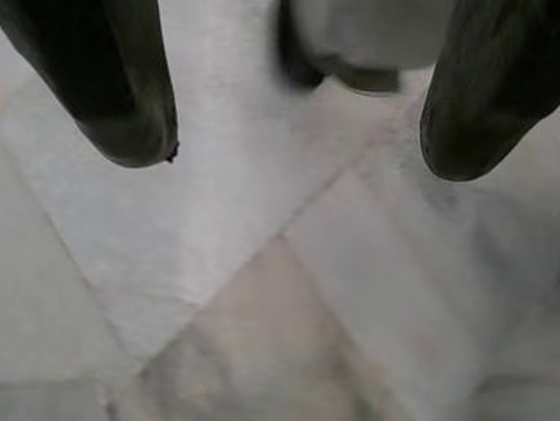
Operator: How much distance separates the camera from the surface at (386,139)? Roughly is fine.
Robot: 24 in.
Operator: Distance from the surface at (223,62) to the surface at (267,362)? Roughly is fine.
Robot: 13 in.
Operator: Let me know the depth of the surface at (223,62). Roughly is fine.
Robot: 24 in.
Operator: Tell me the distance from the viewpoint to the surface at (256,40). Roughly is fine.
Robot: 23 in.
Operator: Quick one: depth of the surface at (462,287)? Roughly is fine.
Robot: 25 in.
